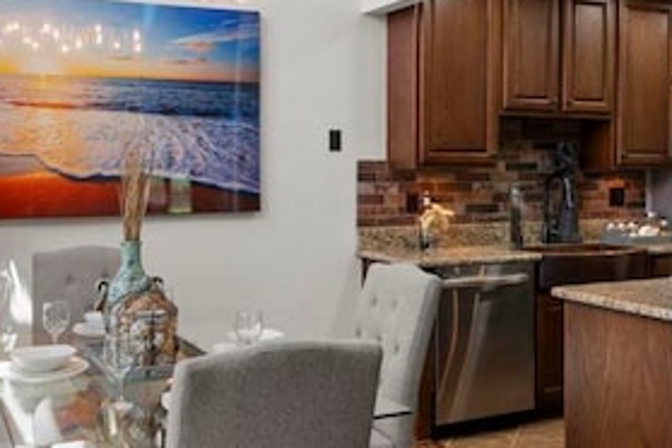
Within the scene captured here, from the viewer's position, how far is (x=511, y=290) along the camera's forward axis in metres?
4.48

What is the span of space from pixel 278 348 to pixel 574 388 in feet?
6.29

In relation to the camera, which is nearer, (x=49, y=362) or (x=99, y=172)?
(x=49, y=362)

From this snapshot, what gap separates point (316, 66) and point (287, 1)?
0.35m

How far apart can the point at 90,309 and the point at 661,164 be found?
3531mm

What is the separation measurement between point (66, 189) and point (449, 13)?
2043mm

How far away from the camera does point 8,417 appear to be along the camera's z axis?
2.26 metres

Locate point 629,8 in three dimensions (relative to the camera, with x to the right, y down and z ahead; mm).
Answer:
(1720, -1260, 5138)

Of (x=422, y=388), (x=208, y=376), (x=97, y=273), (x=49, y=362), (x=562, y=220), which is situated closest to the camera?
(x=208, y=376)

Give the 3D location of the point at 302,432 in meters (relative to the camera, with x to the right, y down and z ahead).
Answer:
(-0.06, 0.40, 1.76)

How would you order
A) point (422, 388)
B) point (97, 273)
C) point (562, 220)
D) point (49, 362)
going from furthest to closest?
point (562, 220) > point (422, 388) > point (97, 273) > point (49, 362)

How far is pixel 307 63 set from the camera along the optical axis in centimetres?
453

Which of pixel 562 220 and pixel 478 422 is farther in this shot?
pixel 562 220

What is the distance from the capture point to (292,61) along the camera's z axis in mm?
4490

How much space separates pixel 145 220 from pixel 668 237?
3080mm

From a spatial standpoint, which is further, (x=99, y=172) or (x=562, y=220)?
(x=562, y=220)

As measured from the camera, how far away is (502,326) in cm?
446

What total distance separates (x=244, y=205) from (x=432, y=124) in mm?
1029

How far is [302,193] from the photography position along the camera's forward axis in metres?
4.55

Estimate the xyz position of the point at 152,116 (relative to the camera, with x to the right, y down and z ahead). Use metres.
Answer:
(-0.83, -0.49, 4.15)

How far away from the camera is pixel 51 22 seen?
396 cm

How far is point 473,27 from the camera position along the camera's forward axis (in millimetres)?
4606

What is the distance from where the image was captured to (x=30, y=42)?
155 inches
